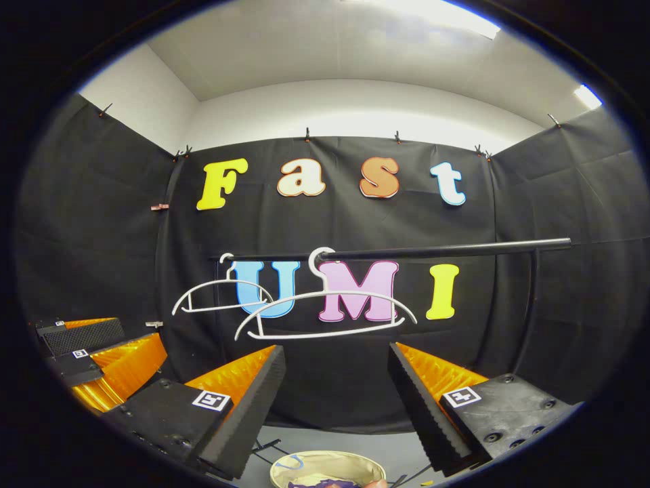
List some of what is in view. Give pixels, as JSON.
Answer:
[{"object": "garment", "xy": [315, 484]}, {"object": "hamper", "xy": [332, 461]}]

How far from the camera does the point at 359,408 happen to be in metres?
0.801

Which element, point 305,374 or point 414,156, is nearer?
point 305,374

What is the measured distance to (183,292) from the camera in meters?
0.904

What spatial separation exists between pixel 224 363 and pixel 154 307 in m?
0.503

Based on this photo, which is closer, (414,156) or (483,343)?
(483,343)

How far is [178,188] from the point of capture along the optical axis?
0.966 meters

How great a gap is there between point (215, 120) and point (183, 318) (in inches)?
62.54

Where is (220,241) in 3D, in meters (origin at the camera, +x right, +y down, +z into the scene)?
(-0.497, -0.015, 0.947)

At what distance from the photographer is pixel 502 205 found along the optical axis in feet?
3.034

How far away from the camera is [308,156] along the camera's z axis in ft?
3.398

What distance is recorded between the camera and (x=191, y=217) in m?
0.959

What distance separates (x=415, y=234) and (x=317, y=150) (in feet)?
2.274

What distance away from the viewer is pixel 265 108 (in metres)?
1.314

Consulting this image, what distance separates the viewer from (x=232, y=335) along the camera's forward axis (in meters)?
0.883

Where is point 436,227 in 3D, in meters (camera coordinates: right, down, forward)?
(0.532, -0.093, 0.940)

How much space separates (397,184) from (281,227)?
606 mm

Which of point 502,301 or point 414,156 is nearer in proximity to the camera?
point 502,301
